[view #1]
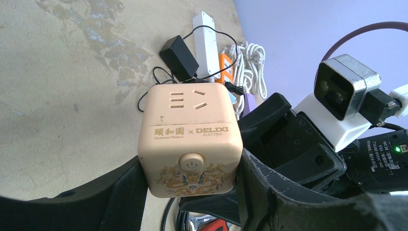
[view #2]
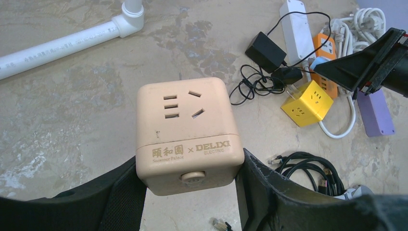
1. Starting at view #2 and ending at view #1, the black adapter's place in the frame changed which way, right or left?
left
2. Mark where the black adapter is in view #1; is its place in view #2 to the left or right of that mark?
right
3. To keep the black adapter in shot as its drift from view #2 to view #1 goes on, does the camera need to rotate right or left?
left
